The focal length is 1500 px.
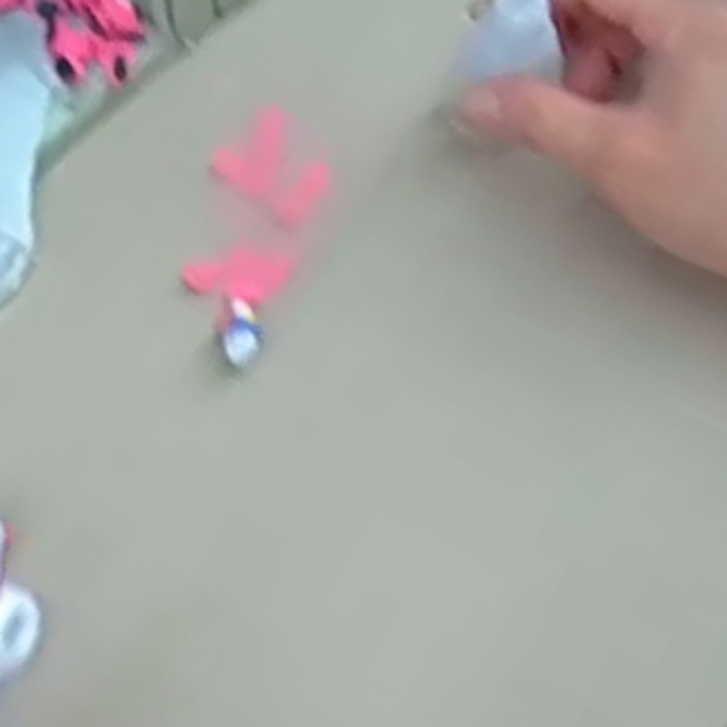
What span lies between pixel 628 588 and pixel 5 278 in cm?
22.0

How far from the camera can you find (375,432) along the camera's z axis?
49.1 centimetres

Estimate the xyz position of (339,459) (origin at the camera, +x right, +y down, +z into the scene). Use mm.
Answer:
(-8, 31, 493)

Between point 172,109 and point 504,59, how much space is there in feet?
0.35

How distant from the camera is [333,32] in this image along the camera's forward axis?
20.13 inches

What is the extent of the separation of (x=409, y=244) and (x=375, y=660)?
0.14 metres

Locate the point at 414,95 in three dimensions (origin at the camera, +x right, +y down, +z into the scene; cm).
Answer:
(1.7, -8.9, 50.1)

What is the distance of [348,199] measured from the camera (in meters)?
0.48

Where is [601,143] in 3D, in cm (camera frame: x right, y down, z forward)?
(6.9, -6.4, 44.7)

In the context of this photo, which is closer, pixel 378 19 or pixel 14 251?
pixel 14 251

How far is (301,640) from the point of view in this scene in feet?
1.62

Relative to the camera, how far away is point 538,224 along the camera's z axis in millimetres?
476

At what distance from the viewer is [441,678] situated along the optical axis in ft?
1.62

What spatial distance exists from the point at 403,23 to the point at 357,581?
0.19 m

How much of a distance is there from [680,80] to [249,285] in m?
0.14

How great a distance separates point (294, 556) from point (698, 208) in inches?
6.66

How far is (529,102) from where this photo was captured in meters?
0.46

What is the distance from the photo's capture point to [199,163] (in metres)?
0.49

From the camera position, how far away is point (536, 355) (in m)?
0.48
